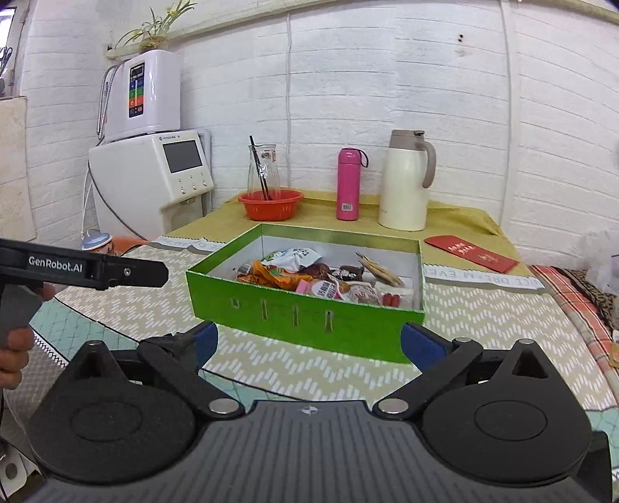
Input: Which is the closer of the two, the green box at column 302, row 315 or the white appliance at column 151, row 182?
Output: the green box
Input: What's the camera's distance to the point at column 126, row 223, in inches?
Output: 33.5 inches
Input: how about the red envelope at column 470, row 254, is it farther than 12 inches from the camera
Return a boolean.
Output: true
